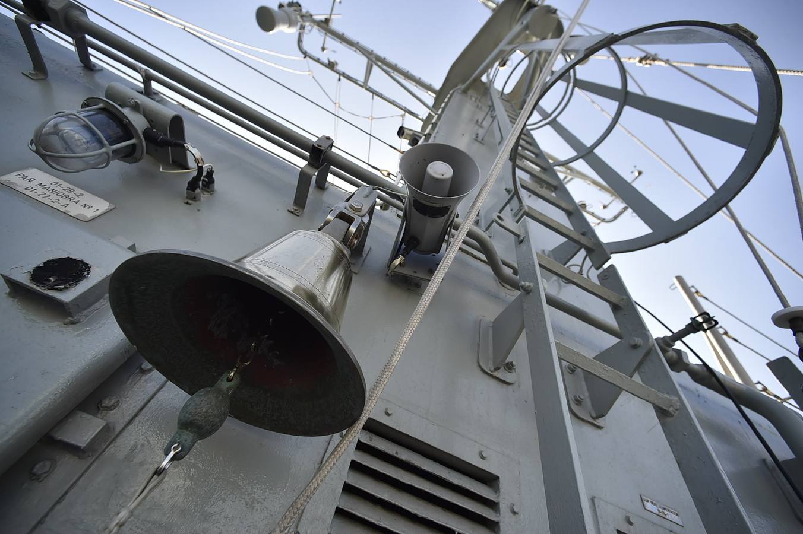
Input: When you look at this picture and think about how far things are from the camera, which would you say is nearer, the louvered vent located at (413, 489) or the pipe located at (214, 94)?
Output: The louvered vent
